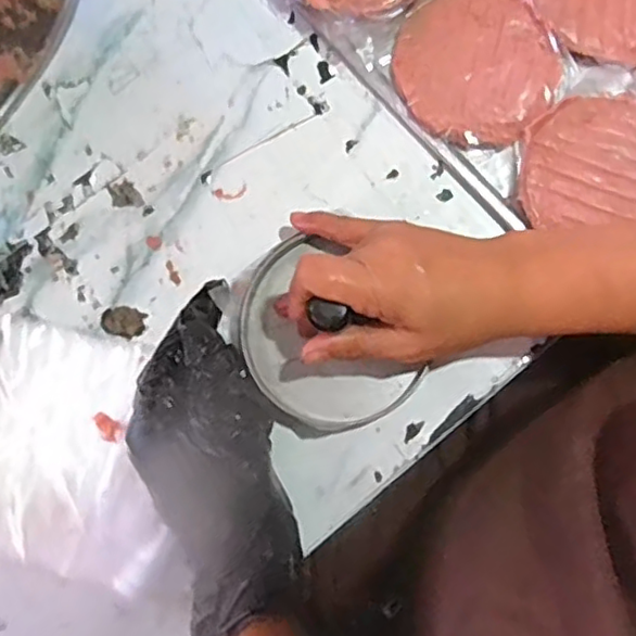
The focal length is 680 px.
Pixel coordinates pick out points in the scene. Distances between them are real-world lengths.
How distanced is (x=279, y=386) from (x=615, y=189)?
0.236 m

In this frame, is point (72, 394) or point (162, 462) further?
point (72, 394)

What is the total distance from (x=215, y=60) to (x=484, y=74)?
0.590 feet

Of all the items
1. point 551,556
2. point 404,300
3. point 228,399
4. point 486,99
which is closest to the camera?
point 551,556

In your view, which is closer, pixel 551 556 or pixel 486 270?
pixel 551 556

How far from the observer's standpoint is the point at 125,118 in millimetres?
448

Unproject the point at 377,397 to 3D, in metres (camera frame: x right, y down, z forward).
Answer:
(0.036, 0.044, 0.406)

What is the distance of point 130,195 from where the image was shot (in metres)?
0.444

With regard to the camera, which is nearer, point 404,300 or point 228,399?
point 404,300

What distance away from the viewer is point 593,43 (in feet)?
1.351

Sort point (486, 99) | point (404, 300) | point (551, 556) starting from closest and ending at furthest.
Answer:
point (551, 556)
point (404, 300)
point (486, 99)

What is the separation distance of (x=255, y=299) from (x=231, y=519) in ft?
0.401

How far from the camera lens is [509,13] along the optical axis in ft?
1.350

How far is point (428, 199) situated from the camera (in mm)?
427

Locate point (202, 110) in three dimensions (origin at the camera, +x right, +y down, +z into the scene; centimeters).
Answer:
(-7.6, -13.8, 44.3)

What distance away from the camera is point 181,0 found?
0.448 meters

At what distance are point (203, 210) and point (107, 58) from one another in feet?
0.409

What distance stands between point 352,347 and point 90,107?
0.245 meters

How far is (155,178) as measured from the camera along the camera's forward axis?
44.3 cm

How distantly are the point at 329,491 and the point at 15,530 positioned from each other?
178 millimetres

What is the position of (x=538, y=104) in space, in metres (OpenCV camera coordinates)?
(0.141, -0.135, 0.407)

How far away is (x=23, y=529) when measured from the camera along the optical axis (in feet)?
1.423

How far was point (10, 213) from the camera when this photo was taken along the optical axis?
1.477ft
